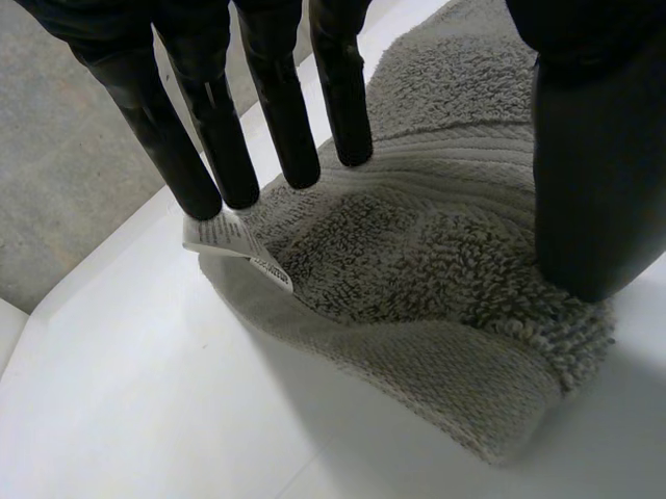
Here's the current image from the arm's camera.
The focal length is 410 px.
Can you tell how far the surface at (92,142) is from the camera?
53.0 cm
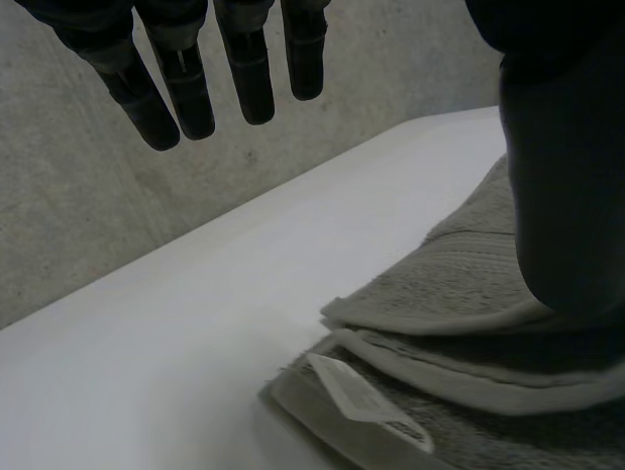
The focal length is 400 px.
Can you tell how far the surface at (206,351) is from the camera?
30.3 cm
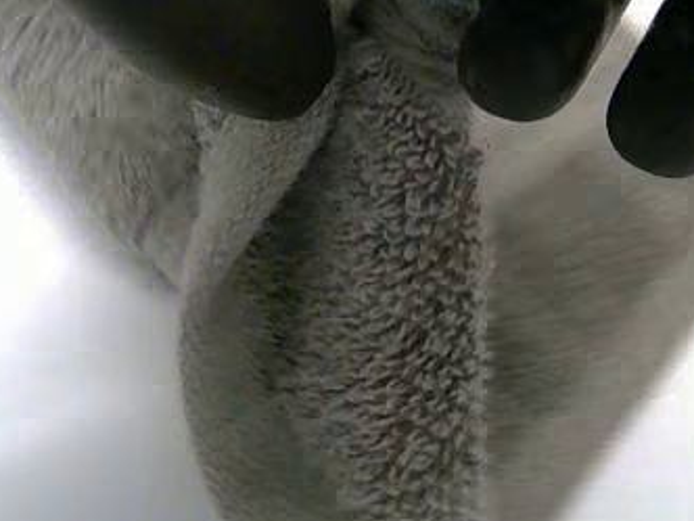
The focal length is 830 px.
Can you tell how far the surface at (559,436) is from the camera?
21.3 cm
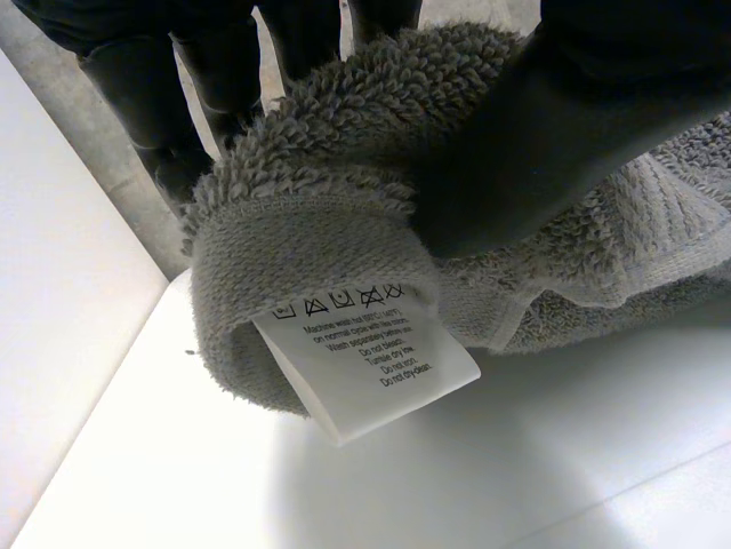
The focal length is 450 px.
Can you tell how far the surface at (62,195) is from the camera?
47.7 cm
